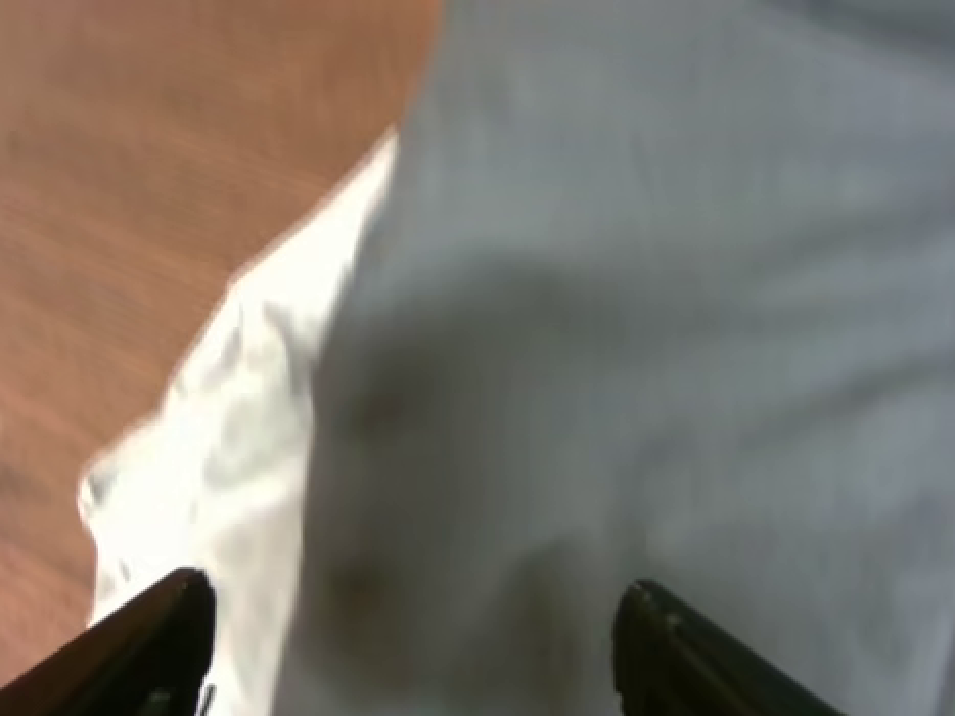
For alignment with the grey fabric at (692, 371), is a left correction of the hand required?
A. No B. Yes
A
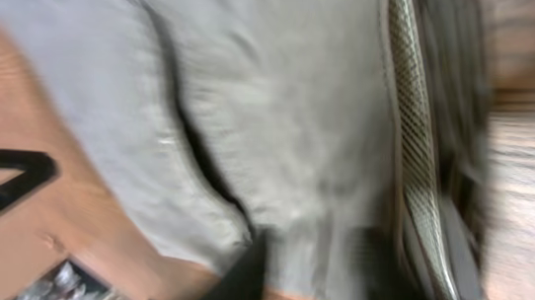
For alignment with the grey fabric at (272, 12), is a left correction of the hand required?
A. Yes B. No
A
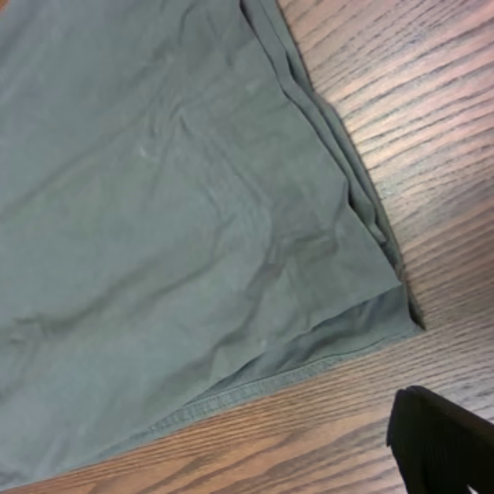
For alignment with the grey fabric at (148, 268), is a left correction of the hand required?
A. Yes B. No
A
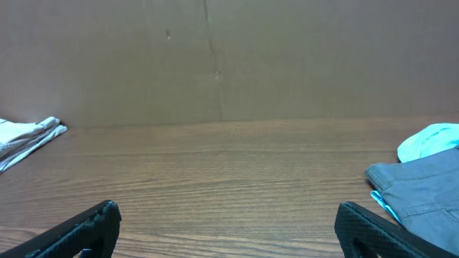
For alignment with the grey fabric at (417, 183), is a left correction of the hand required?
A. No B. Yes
A
